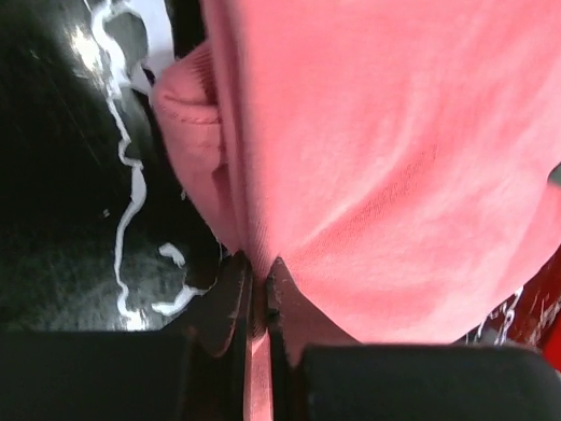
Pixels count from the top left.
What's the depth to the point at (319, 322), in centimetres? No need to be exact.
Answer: 9 cm
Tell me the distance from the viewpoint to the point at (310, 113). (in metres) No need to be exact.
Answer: 0.13 m
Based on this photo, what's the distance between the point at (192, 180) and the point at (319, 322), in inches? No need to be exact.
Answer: 2 in
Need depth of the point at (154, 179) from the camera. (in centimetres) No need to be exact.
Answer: 12 cm
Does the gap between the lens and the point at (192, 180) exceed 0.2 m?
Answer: no
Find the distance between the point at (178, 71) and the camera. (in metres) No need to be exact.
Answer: 0.11 m
